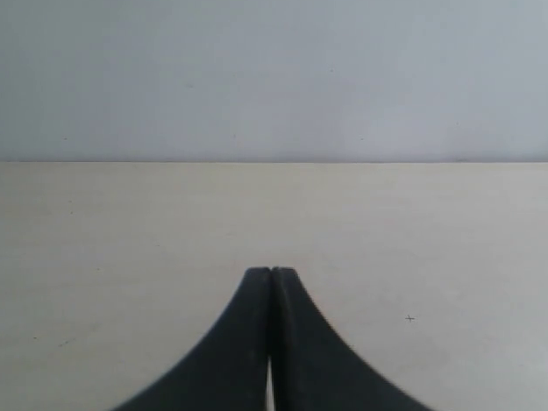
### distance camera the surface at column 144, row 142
Maybe 67.2 cm.

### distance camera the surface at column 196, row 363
Maybe 7.3 cm.

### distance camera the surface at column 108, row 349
Maybe 36.2 cm.

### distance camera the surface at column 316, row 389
Maybe 6.6 cm.

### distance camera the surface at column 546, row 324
Maybe 47.5 cm.

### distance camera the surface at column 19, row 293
Maybe 40.1 cm.

